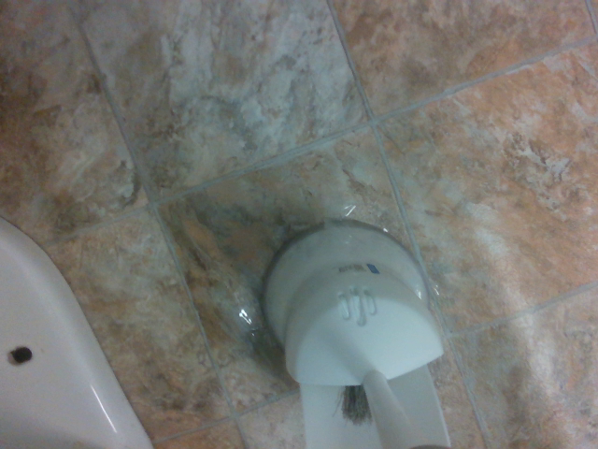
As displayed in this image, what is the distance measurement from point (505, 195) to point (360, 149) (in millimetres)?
123

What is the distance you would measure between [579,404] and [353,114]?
31.2 centimetres

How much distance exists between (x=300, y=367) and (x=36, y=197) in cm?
27.9

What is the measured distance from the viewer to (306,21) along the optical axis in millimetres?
445

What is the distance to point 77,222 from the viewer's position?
0.47 m

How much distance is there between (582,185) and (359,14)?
22.6 cm

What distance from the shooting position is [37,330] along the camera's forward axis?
1.506 ft

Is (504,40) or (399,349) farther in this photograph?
(504,40)

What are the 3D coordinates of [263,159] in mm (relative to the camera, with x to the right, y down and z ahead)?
(-31, -48, 463)

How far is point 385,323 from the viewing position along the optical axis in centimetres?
31.4

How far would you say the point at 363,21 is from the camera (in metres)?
0.44

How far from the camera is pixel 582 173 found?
0.46m

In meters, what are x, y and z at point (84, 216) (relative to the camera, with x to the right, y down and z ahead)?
(-0.178, -0.001, 0.469)

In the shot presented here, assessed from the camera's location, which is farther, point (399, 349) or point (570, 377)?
point (570, 377)

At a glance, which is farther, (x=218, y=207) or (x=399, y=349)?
(x=218, y=207)

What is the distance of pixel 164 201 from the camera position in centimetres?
46.8

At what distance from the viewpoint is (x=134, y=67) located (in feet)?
1.48

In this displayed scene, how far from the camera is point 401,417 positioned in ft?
0.81

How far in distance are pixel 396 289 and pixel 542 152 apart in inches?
8.04

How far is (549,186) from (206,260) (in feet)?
0.94

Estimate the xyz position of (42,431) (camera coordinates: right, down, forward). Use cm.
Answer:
(-21.2, 17.5, 46.8)
